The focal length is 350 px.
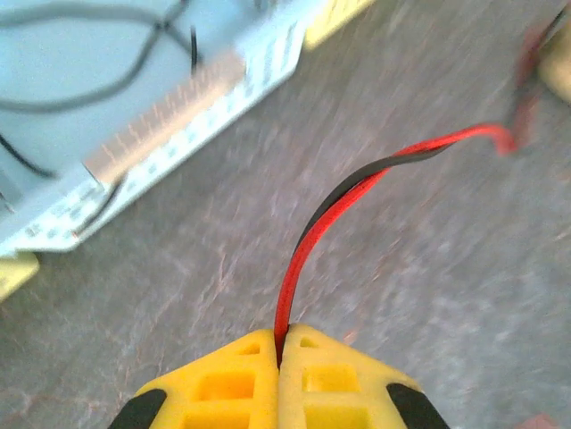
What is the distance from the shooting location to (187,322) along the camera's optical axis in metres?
0.216

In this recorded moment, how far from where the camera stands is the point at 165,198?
0.743ft

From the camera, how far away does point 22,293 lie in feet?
0.698

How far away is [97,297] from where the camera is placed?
21.5 cm

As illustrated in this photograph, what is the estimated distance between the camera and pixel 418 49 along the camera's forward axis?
254mm

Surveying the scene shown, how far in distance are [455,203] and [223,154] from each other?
0.160 m

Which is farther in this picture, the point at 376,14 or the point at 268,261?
the point at 376,14

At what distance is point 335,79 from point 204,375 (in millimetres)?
224

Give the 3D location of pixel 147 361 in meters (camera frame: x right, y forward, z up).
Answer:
(-0.081, 0.211, -0.088)

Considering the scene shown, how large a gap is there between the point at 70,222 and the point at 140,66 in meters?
0.117

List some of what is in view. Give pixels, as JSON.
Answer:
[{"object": "blue basket", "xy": [224, 99]}, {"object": "red-and-black cable", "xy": [357, 183]}]

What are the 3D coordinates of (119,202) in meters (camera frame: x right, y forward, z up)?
(-0.095, 0.206, 0.008)

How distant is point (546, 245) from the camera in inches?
9.30

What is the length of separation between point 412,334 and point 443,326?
21 millimetres

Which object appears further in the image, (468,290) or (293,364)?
(468,290)

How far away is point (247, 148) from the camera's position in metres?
0.235

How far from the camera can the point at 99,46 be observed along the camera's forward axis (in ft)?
0.770
